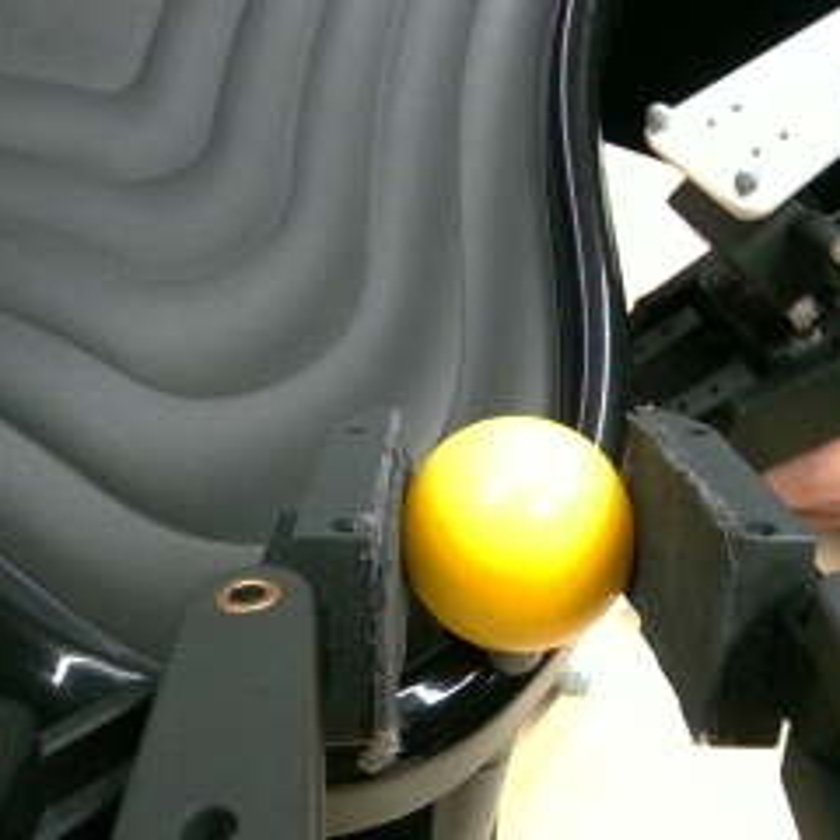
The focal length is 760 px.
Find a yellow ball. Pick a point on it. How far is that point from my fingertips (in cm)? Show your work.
Where the fingertips would meet: pixel (516, 471), depth ~ 11.4 cm
Yellow ball: pixel (516, 533), depth ~ 8.9 cm
Forward = object depth - fingertip depth = 8.9 - 11.4 = -2.5 cm
Right of the fingertips ~ -0.2 cm
Down from the fingertips ~ 0.6 cm
Straight-line distance = sqrt(forward**2 + right**2 + down**2) = sqrt((-2.5)**2 + (-0.2)**2 + 0.6**2) = 2.6 cm
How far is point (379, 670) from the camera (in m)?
0.077
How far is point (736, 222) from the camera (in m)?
0.187
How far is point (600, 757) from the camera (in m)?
0.217
